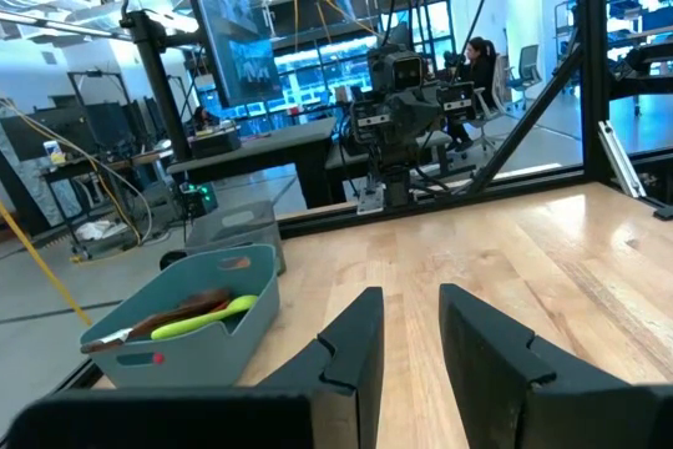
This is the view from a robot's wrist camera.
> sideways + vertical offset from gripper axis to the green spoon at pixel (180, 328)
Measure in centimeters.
Aiming the tool tip at the green spoon at pixel (180, 328) without moving forward requires 18.5 centimetres left and 15.6 centimetres down.
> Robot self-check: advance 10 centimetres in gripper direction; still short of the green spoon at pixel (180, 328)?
yes
